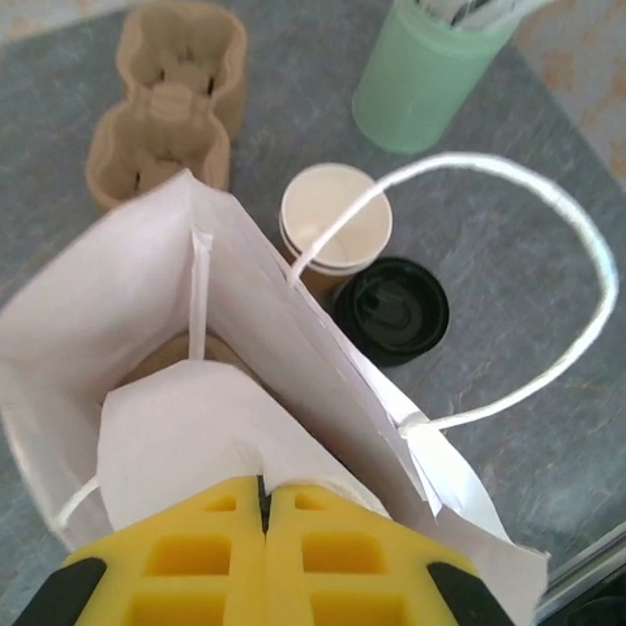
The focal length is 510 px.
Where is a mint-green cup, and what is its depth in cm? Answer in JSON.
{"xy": [425, 65], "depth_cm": 43.8}
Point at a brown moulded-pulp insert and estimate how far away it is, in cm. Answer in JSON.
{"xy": [191, 44], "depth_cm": 46.0}
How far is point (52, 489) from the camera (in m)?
0.18
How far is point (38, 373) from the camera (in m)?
0.23
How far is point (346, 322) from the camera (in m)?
0.44
